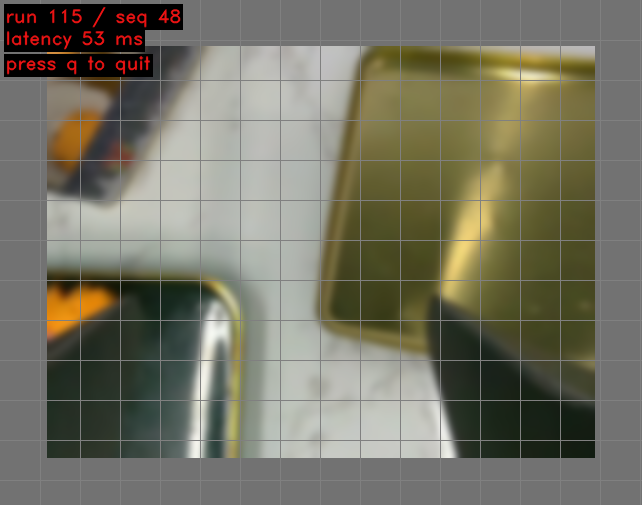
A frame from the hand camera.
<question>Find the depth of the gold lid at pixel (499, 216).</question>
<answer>about 0.298 m</answer>
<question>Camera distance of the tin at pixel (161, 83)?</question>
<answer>about 0.310 m</answer>
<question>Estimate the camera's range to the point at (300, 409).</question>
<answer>about 0.309 m</answer>
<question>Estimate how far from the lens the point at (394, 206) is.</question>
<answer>about 0.306 m</answer>
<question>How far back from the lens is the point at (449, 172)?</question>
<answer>about 0.304 m</answer>
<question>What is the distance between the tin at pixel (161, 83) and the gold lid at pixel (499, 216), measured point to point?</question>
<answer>about 0.218 m</answer>
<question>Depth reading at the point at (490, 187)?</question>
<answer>about 0.300 m</answer>
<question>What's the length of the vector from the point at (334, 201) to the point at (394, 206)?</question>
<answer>about 0.036 m</answer>
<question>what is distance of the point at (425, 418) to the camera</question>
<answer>about 0.299 m</answer>
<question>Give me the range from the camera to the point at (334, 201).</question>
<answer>about 0.305 m</answer>
